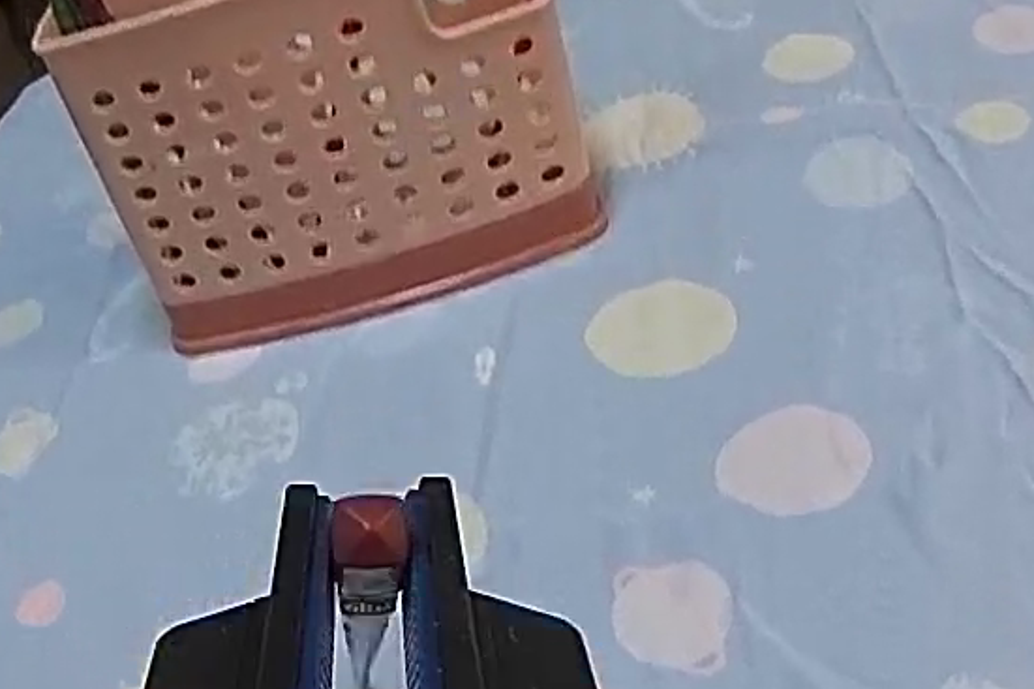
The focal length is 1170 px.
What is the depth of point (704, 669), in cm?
29.1
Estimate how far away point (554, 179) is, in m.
0.45
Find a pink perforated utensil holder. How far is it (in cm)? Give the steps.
Location: (319, 132)
Edges: (106, 183), (561, 43)
Span in the image = sqrt((561 - 106)**2 + (183 - 43)**2) = 476 px
Physical span ~ 18.0 cm
Distance from the camera = focal length * physical span / span in the image = 1170 * 18.0 / 476 = 44.2 cm
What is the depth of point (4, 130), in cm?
74.4
